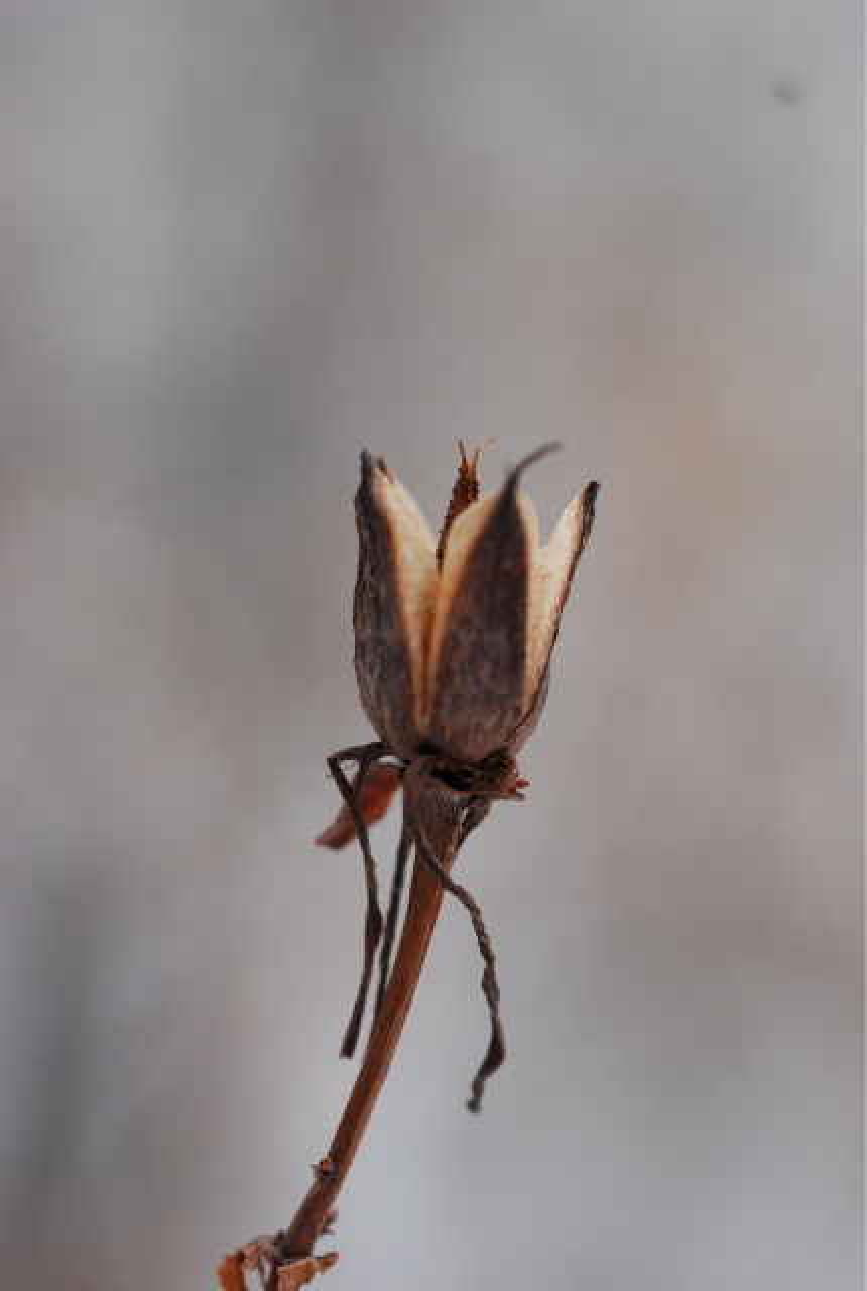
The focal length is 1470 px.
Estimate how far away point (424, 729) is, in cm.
8.5
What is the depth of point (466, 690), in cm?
8.3
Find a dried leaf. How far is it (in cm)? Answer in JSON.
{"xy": [367, 805], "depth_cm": 10.7}
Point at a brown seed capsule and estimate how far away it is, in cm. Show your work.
Pixel: (458, 614)
Opposite edges: (446, 755), (474, 456)
Size in pixels = √((474 − 446)² + (755 − 456)²) = 300 px
True size ≈ 1.7 cm
Depth = focal length × true size ÷ size in pixels = 1470 × 1.7 ÷ 300 = 8.3 cm
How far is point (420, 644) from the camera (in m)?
0.08
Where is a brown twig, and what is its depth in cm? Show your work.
Pixel: (390, 1015)
Opposite edges: (273, 1289), (458, 789)
Size in pixels = √((458 − 273)² + (1289 − 789)²) = 533 px
True size ≈ 3.2 cm
Depth = focal length × true size ÷ size in pixels = 1470 × 3.2 ÷ 533 = 8.8 cm
